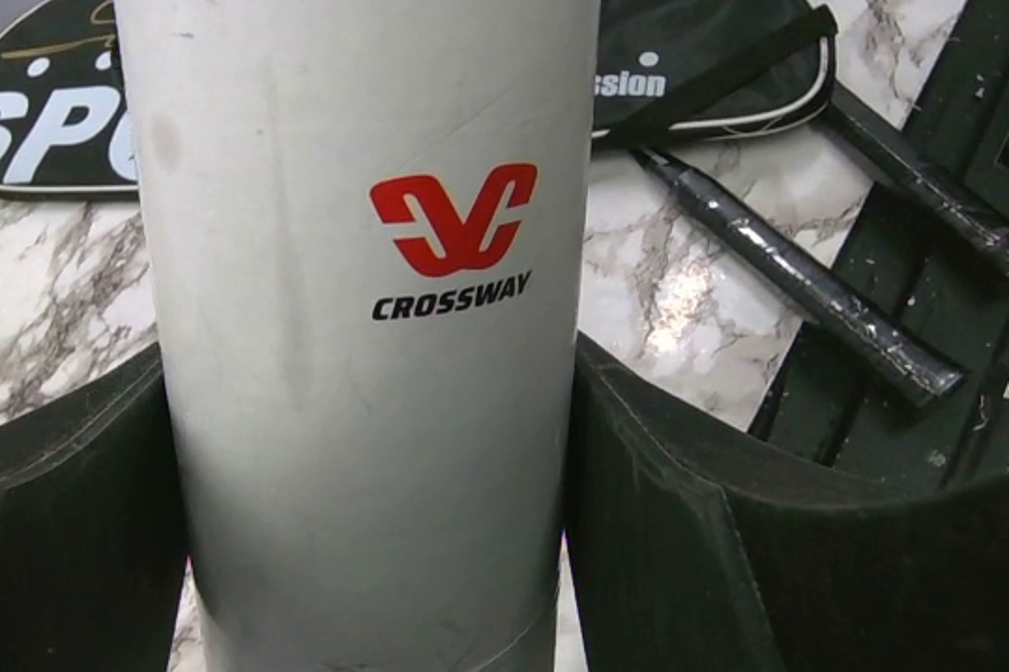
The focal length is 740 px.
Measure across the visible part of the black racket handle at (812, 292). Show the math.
Physical size ≈ 19.5 cm
Edges: (631, 153), (944, 393)
Size in pixels = √((944 − 631)² + (393 − 153)²) = 394 px
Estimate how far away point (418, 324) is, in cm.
8.5
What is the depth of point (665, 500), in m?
0.074
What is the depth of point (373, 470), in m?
0.090
